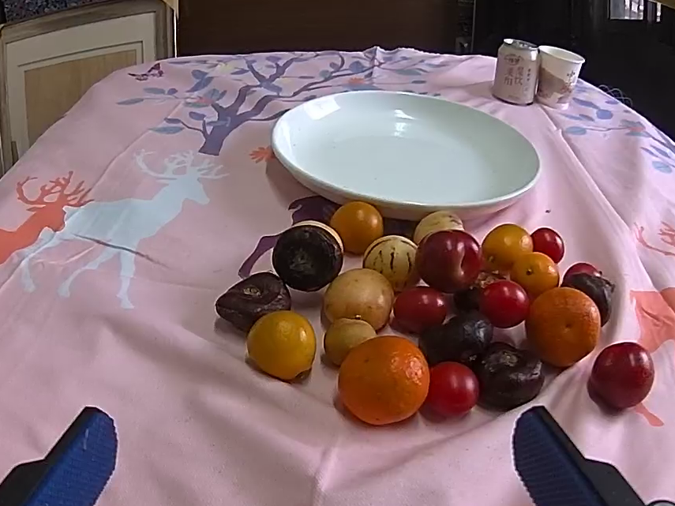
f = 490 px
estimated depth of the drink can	62.1cm.
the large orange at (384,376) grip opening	4.5cm.
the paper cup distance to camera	59.4cm.
